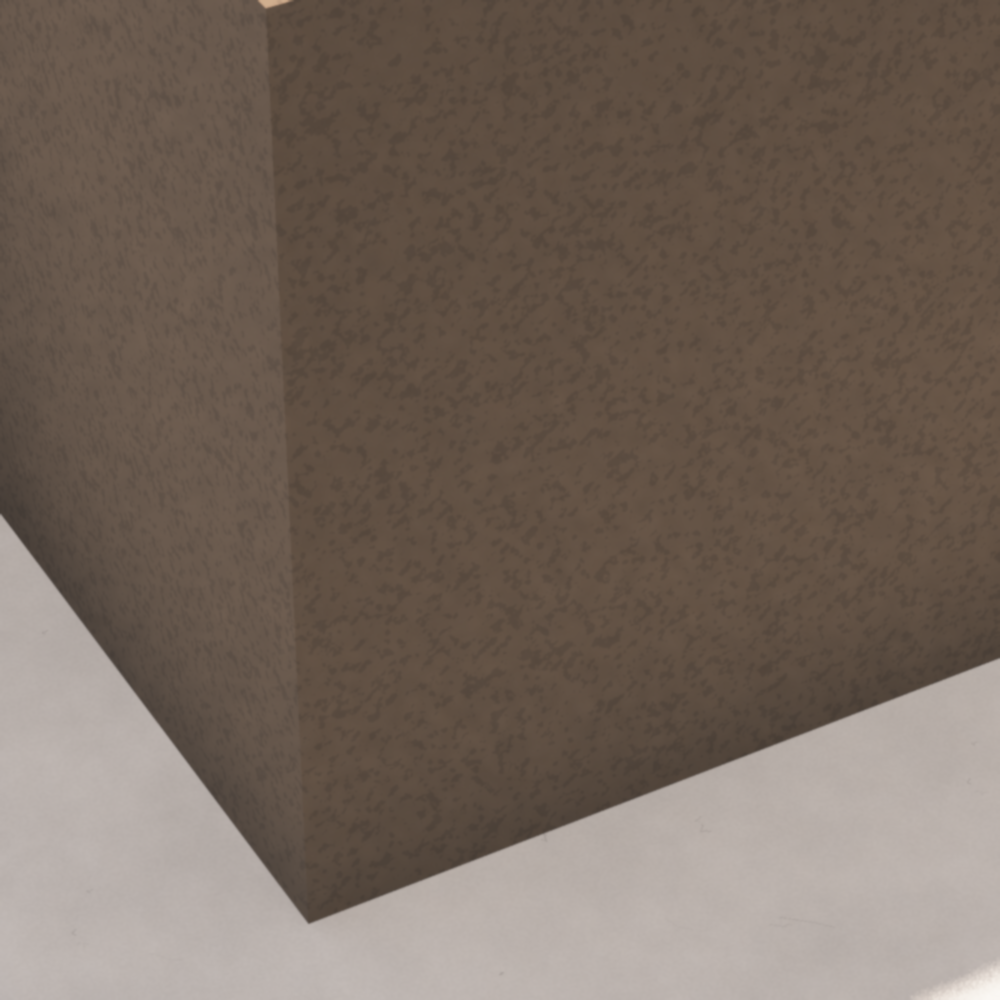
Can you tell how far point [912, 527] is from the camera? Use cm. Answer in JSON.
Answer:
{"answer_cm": 86.3}
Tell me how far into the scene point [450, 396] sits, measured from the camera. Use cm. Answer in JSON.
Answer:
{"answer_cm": 77.4}
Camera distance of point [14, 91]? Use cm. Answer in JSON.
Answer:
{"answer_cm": 83.9}
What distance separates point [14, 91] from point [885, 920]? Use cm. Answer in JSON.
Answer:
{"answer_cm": 25.0}
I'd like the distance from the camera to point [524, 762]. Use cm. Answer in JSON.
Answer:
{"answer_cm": 84.2}
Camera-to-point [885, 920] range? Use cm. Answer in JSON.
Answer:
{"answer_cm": 83.6}
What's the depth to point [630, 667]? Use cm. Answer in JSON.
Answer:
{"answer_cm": 84.3}
